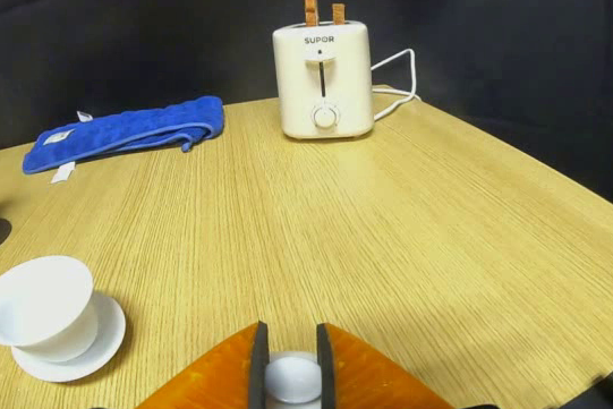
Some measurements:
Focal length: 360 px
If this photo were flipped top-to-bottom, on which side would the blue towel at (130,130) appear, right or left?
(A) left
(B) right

A

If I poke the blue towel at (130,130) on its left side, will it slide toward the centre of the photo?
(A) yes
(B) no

A

